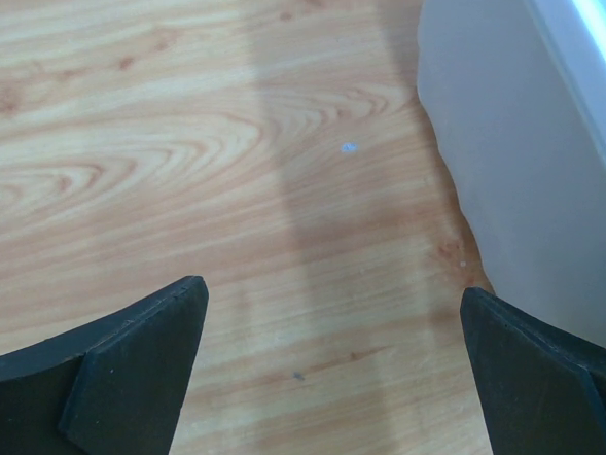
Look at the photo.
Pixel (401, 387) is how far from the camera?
About 7.7 inches from the camera.

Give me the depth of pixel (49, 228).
Maybe 8.9 inches.

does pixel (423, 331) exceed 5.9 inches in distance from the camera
yes

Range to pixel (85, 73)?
Depth: 10.1 inches.

